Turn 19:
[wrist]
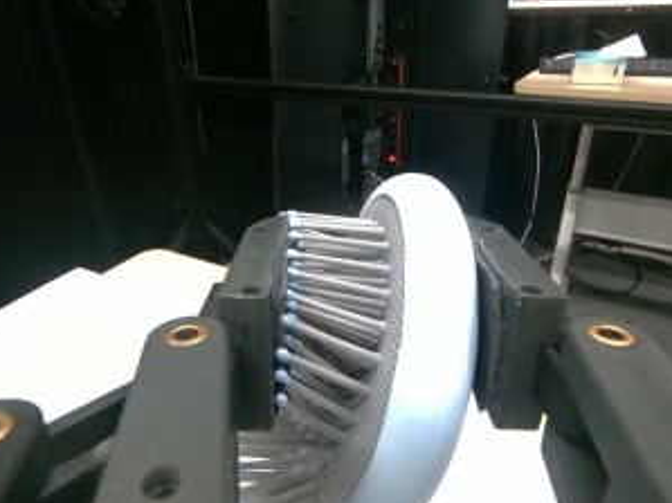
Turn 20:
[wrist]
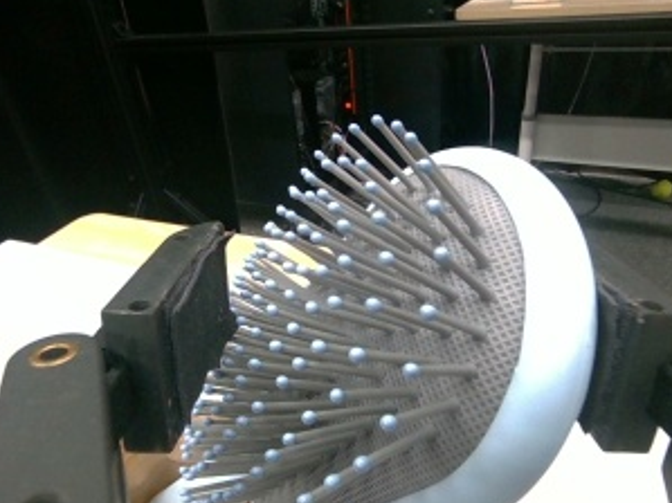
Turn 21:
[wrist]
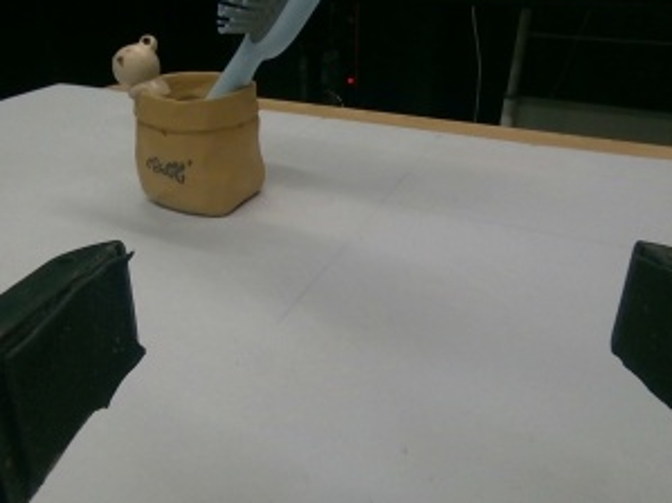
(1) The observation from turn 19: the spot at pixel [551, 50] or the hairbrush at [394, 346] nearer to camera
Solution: the hairbrush at [394, 346]
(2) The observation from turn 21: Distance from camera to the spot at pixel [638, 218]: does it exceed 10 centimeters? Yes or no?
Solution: yes
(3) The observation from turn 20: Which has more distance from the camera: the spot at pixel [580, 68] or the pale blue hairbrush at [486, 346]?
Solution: the spot at pixel [580, 68]
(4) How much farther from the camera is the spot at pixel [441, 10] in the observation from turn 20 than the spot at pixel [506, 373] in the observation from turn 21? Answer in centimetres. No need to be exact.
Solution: 113 centimeters
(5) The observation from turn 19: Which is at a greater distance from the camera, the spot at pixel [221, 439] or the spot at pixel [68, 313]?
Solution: the spot at pixel [68, 313]
